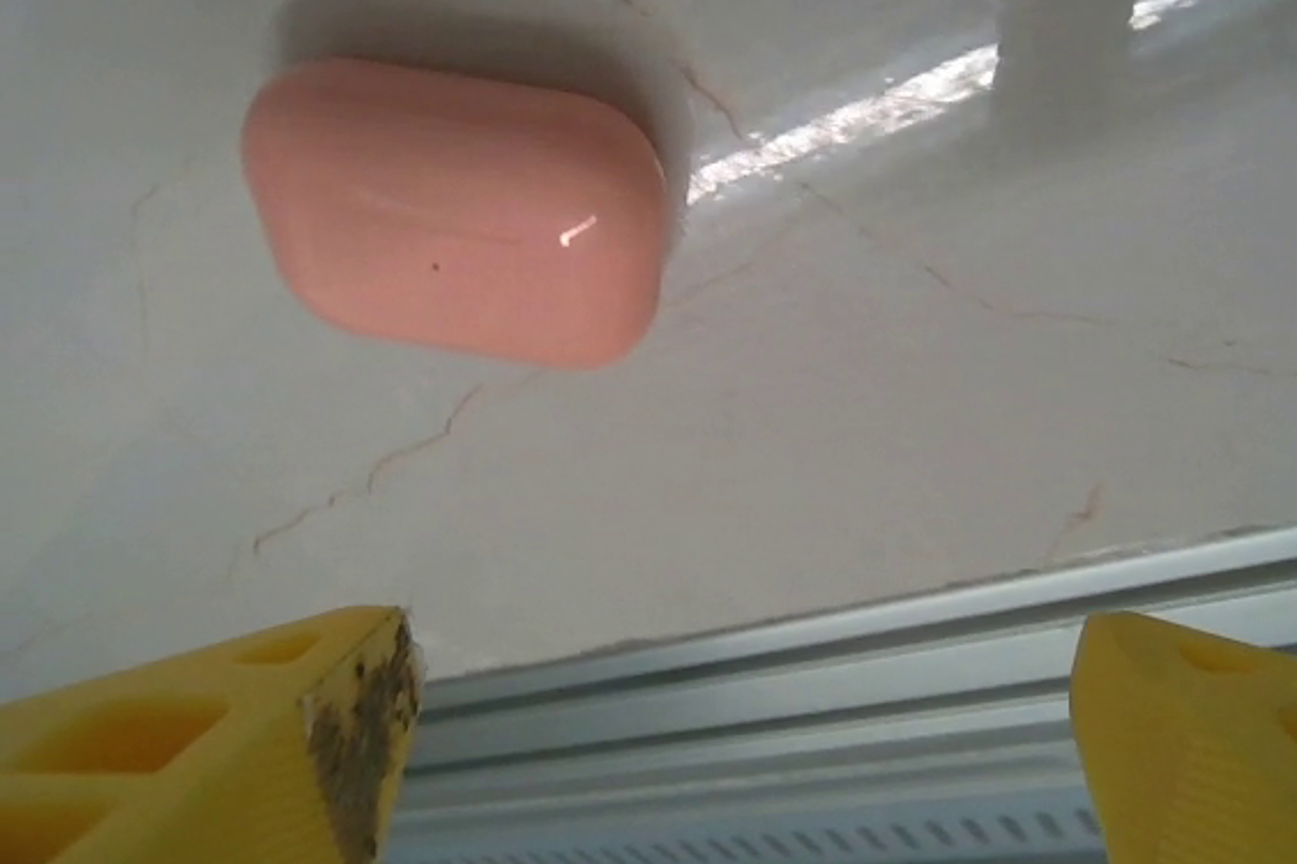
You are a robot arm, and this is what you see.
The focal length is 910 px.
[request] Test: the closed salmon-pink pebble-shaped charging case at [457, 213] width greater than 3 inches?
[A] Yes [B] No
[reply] B
